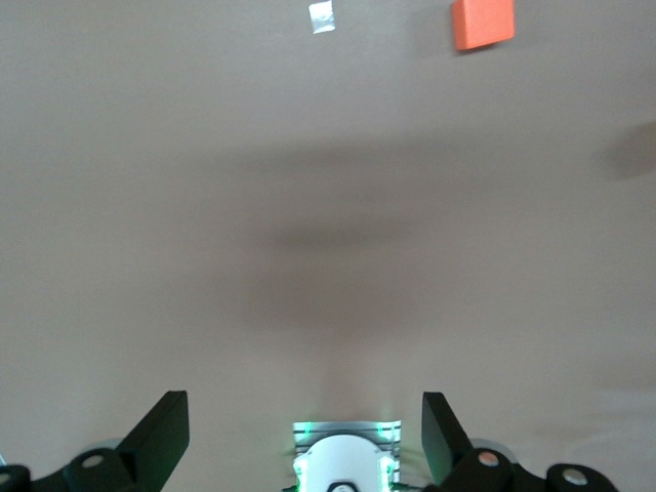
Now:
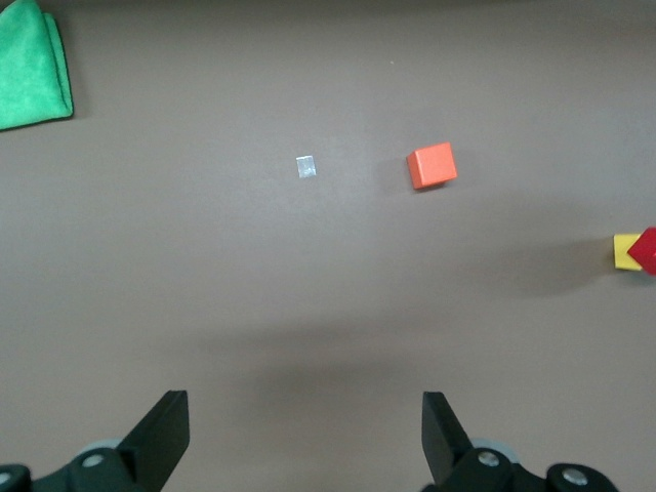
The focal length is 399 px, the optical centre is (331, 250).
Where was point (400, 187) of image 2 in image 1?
[438, 46]
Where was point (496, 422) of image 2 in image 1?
[507, 307]
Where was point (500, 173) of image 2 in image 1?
[571, 28]
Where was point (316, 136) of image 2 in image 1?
out of view
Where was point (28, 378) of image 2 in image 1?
[47, 252]
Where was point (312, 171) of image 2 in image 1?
[329, 24]
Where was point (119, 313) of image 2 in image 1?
[123, 191]
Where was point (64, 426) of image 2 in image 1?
[91, 295]
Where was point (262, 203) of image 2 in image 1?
[269, 66]
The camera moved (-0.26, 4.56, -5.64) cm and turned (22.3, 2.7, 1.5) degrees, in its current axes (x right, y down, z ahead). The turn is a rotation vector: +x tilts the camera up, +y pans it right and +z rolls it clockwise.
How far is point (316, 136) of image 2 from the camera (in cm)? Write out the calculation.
Match in image 1: out of view, so can't triangulate
Estimated depth ≈ 57.5 cm
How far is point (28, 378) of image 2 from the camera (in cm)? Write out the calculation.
Match in image 1: (47, 252)
Lens distortion: small
Without the rotation = (47, 252) rotated by (-22.3, -2.7, -1.5) degrees = (-7, 428)
Shift in y = 428 - 378 = 50 px
Pixels from centre = 428 - 250 = 178 px
Depth = (focal length · move down - pixels from centre · move ahead) / shift = (399 · 4.56 - 178 · (-5.64)) / 50 = (1819.44 - (-1003.92)) / 50 = 2823.36 / 50 = 56.5 cm
